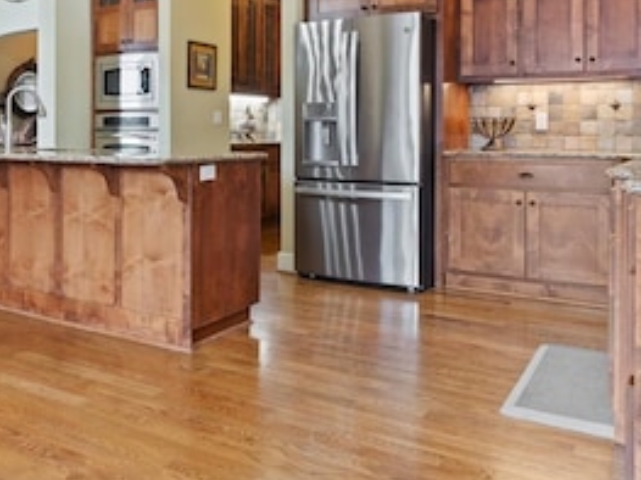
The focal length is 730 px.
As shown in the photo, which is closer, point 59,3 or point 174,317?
point 174,317

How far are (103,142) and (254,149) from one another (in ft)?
5.33

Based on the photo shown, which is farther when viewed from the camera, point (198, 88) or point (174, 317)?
point (198, 88)

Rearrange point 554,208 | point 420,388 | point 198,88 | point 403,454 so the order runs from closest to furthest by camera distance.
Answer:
point 403,454
point 420,388
point 554,208
point 198,88

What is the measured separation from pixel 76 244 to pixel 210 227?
0.79m

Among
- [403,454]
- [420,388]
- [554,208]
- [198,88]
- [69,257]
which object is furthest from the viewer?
[198,88]

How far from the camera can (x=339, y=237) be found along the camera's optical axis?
501 centimetres

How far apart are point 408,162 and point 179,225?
5.95ft

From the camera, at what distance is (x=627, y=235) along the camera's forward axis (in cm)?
238

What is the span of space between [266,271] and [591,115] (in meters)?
2.45

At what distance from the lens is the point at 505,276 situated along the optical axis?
4.80m

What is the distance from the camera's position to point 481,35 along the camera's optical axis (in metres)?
4.91

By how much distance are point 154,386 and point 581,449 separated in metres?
1.56

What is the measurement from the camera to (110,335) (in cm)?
373

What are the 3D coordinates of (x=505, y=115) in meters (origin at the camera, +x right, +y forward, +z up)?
(1.25, 5.20, 0.88)

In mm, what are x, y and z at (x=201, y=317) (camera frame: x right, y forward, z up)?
(-598, 3611, -367)

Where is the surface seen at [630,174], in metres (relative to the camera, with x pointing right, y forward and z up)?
(0.91, 2.33, 0.21)

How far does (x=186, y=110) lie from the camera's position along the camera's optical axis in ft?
19.2

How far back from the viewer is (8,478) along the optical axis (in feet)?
7.25

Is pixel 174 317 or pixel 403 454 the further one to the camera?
pixel 174 317

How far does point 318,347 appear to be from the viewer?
12.0 feet

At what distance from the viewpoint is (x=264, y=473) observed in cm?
234

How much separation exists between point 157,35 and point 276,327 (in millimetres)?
3243
